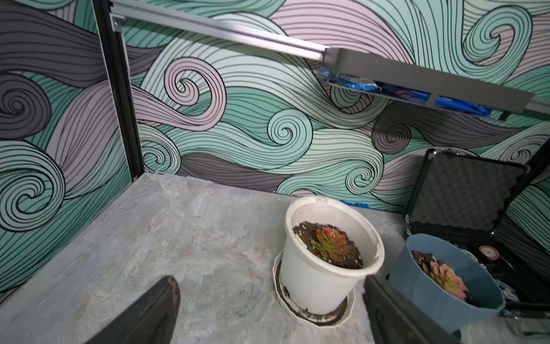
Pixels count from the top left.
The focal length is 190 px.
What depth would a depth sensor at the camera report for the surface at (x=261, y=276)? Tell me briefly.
From where the picture was taken, the surface at (x=261, y=276) is about 38.6 centimeters away.

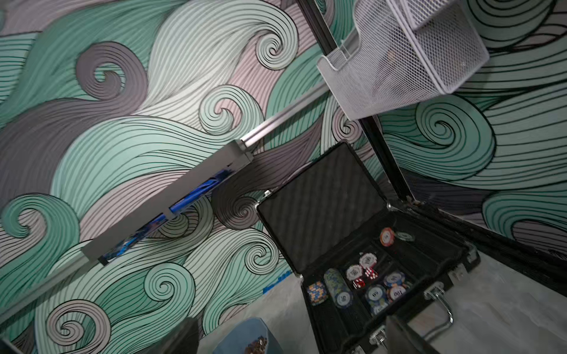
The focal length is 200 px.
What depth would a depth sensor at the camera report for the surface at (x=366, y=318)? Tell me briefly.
From where the picture was taken, the surface at (x=366, y=318) is about 32.2 centimeters away.

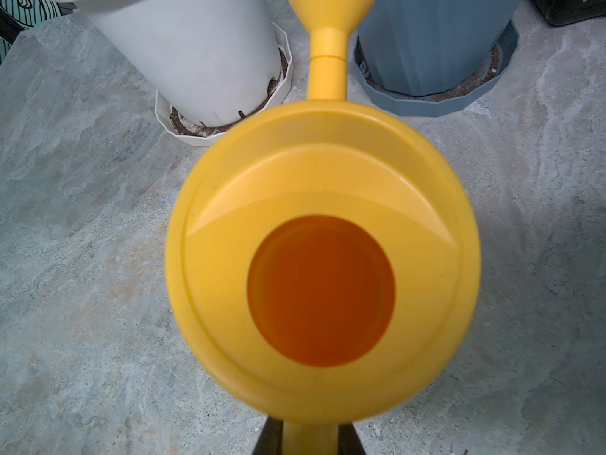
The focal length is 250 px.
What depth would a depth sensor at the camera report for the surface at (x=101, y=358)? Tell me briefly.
From where the picture was taken, the surface at (x=101, y=358) is about 22.1 centimeters away.

